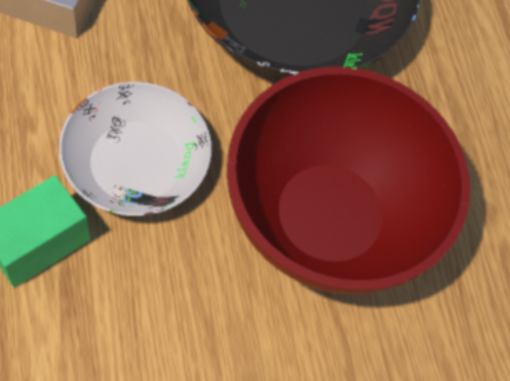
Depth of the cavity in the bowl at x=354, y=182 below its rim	6 cm
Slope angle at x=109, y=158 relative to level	0 degrees
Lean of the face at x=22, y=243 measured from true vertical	89 degrees
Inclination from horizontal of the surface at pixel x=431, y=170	64 degrees
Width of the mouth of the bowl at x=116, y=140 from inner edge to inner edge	9 cm
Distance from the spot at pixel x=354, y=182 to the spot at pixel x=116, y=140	15 cm
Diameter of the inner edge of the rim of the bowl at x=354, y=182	13 cm
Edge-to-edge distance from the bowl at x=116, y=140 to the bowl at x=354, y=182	2 cm
